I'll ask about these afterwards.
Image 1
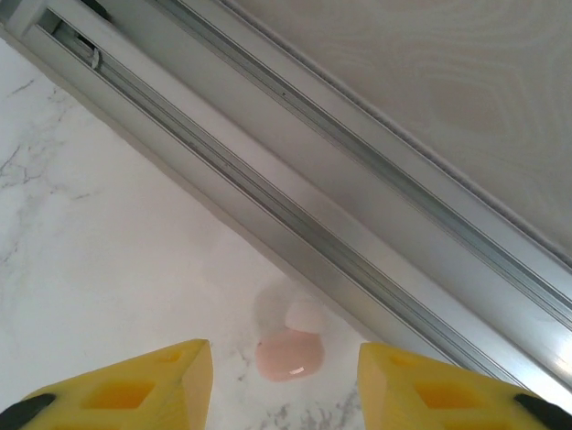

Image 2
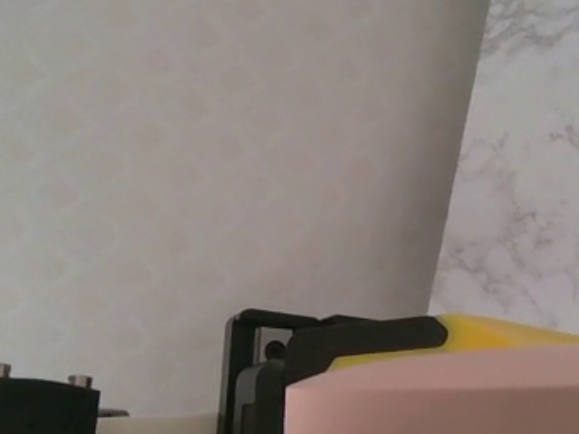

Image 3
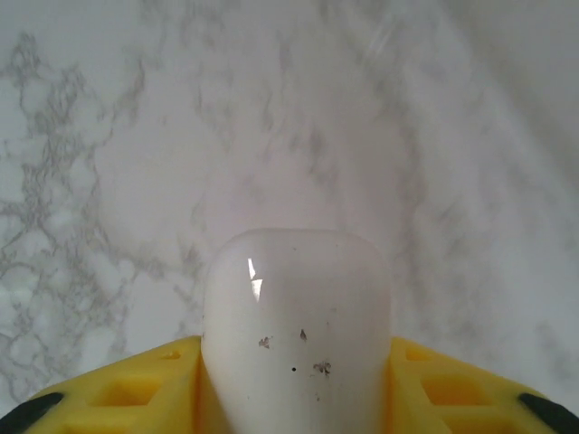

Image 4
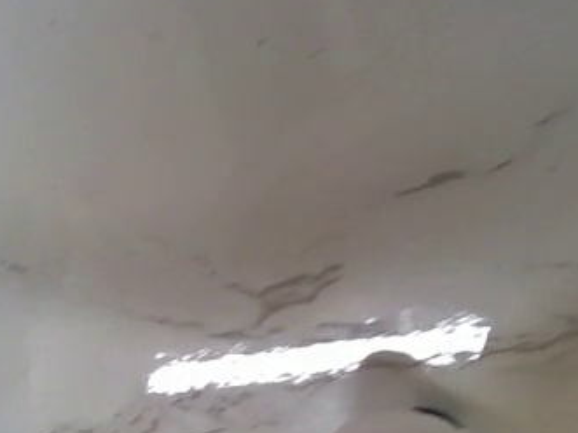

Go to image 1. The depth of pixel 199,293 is 11.9 centimetres.
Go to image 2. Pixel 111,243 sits 65.2 centimetres from the camera.
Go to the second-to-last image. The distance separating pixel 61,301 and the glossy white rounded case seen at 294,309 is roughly 23.1 centimetres.
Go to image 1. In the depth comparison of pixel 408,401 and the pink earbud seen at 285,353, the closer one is pixel 408,401.
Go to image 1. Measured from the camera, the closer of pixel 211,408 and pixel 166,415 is pixel 166,415.
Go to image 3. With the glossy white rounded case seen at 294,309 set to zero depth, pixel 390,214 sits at 27.8 centimetres.
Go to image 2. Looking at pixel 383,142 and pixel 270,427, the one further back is pixel 383,142.
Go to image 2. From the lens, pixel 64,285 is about 64.5 centimetres away.
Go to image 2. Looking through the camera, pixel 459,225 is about 66.4 centimetres away.
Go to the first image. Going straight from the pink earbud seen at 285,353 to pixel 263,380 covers 1.3 centimetres.
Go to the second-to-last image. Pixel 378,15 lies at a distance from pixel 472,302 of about 40.9 centimetres.
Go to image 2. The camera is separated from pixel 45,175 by 62.8 centimetres.
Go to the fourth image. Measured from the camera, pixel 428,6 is 8.0 centimetres away.
